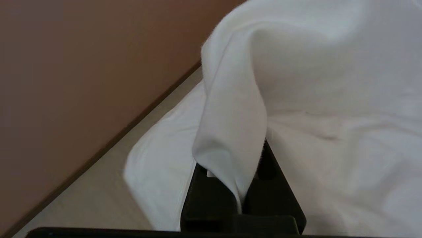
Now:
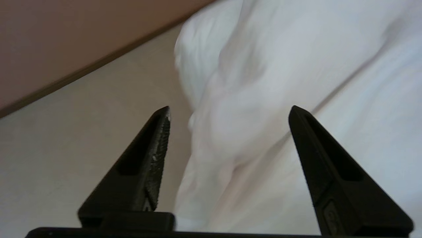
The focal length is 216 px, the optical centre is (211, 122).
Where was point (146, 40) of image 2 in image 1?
[129, 134]
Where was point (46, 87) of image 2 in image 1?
[41, 207]
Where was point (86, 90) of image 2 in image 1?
[79, 199]
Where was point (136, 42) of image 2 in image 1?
[120, 138]
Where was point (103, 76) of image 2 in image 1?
[93, 180]
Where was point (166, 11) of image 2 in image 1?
[141, 104]
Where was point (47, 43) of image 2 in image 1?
[36, 170]
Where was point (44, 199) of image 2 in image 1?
out of view
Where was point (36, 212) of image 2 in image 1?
out of view
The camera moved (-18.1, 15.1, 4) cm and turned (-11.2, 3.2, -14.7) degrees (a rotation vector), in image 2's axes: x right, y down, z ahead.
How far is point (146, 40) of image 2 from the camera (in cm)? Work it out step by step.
Match in image 1: (129, 134)
Lens distortion: small
Corrected for the turn = (129, 134) rotated by (11.2, -3.2, 14.7) degrees = (118, 68)
Shift in x = 118 - 146 = -28 px
Pixels from centre = 118 - 211 = -93 px
Depth = (focal length × move right - pixels from centre × move ahead) / shift = (216 × (-18.1) - (-93) × 4) / (-28) = (-3909.6 - (-372)) / (-28) = -3537.6 / (-28) = 126.3 cm
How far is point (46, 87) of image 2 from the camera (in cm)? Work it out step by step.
Match in image 1: (41, 207)
Lens distortion: small
Corrected for the turn = (41, 207) rotated by (11.2, -3.2, 14.7) degrees = (16, 118)
Shift in y = 118 - 87 = 31 px
Pixels from centre = 118 - 122 = -4 px
Depth = (focal length × move down - pixels from centre × move ahead) / shift = (216 × 15.1 - (-4) × 4) / 31 = (3261.6 - (-16)) / 31 = 3277.6 / 31 = 105.7 cm
